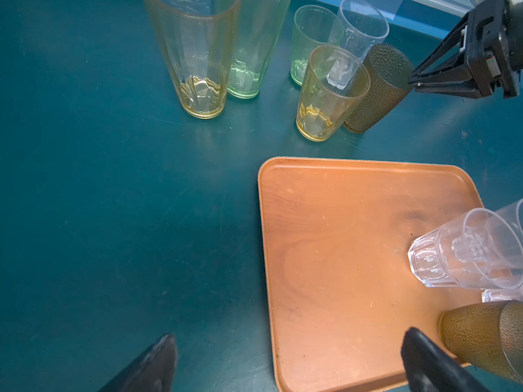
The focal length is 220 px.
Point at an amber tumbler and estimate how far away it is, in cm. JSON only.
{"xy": [497, 335], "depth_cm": 21.9}
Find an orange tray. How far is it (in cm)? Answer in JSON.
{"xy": [347, 214], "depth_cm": 31.0}
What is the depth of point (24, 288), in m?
0.20
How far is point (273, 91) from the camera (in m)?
0.35
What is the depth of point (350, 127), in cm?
36.4
